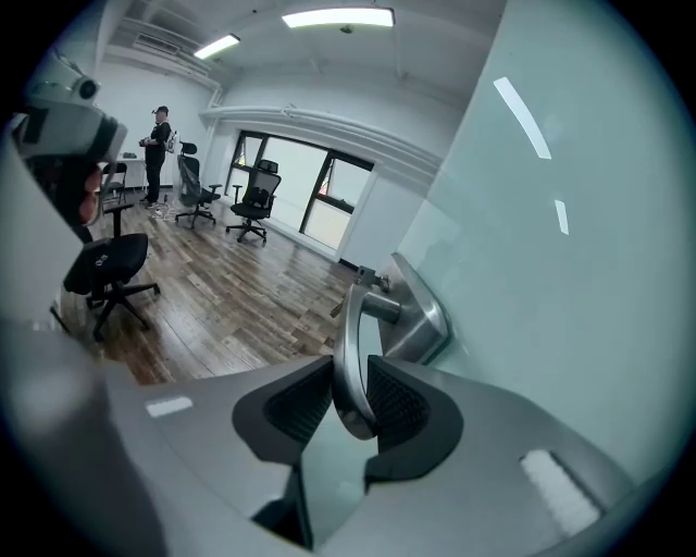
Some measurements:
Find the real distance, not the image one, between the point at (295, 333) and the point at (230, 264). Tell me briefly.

The vector from the point at (295, 333) to the point at (230, 264) has a length of 3.5ft.

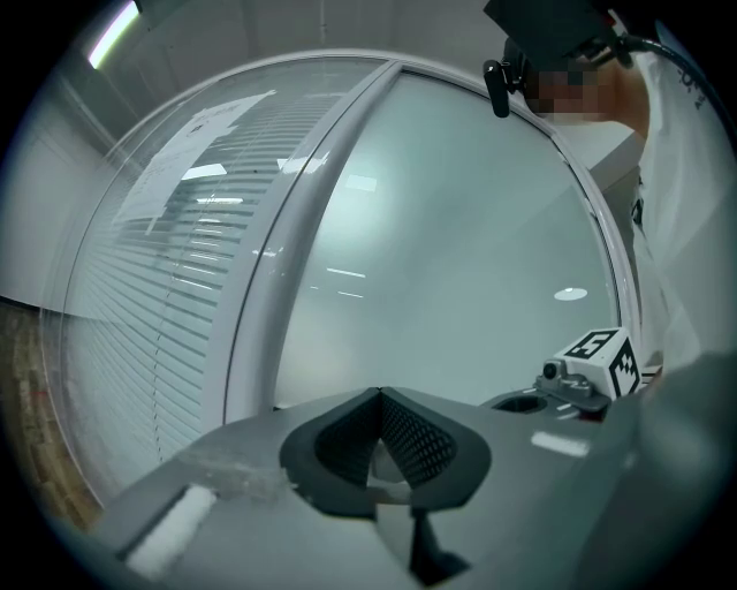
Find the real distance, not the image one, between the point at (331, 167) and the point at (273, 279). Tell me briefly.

The vector from the point at (331, 167) to the point at (273, 279) has a length of 0.5ft.

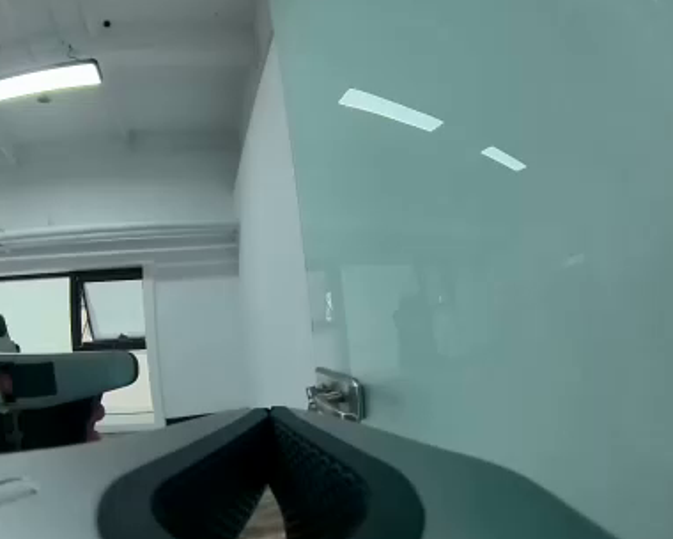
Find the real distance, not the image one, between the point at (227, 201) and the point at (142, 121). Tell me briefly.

The vector from the point at (227, 201) to the point at (142, 121) has a length of 4.1ft.

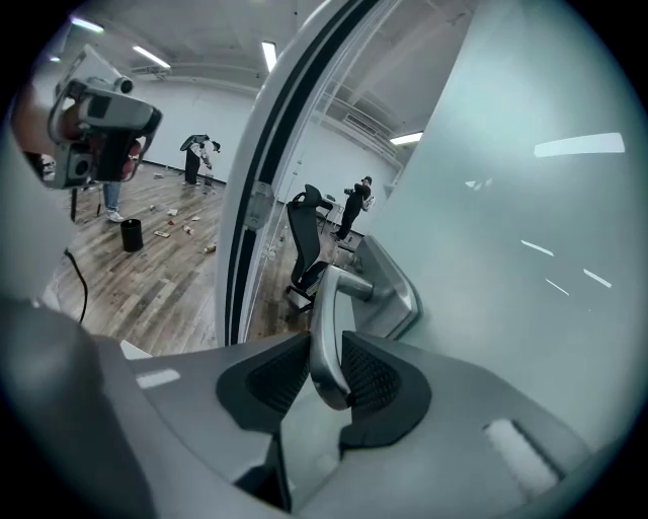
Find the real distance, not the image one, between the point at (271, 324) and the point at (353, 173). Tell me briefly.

The vector from the point at (271, 324) to the point at (353, 173) has a length of 12.7ft.

